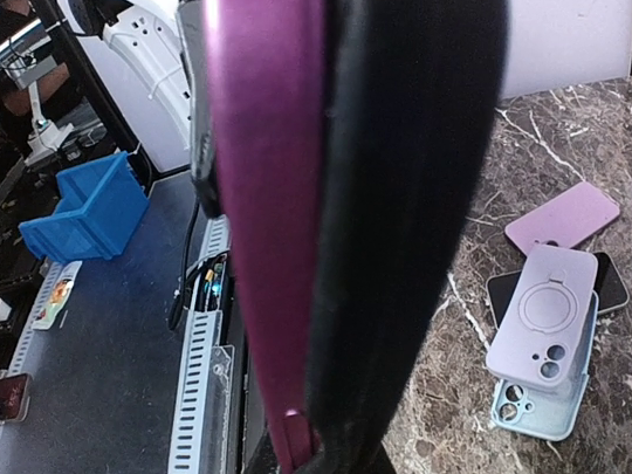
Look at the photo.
**Question:** Do we move right or left to line up with the black phone at (611, 288)?
**Answer:** right

**Question:** the 3d offset from hand to the phone case at (535, 413) in hand frame
**Answer:** right: 7.3 inches; down: 7.1 inches; forward: 4.9 inches

**Question:** I want to know the distance between the gripper fingertips and the lilac case at (582, 211).
**Answer:** 17.5 inches

